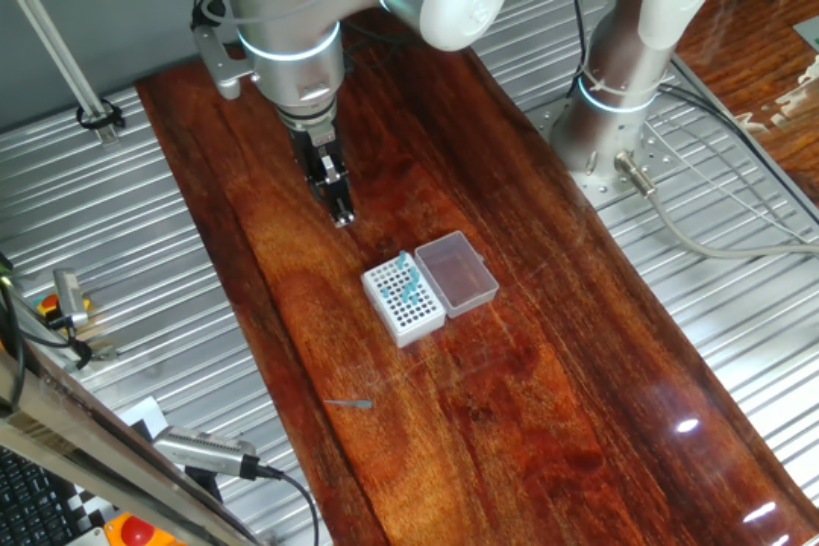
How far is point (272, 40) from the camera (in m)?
0.657
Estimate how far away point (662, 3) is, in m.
0.879
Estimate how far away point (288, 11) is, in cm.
62.9
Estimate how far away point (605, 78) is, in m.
1.036
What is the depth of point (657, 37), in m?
0.945
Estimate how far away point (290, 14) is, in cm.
63.2
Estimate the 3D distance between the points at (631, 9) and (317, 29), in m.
0.463
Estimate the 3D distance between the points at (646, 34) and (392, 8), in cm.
43.8
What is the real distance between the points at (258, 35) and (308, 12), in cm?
5.4
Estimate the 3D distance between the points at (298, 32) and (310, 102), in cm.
9.6
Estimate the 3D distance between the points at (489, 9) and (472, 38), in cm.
3.0
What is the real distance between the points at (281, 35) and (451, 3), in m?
0.164
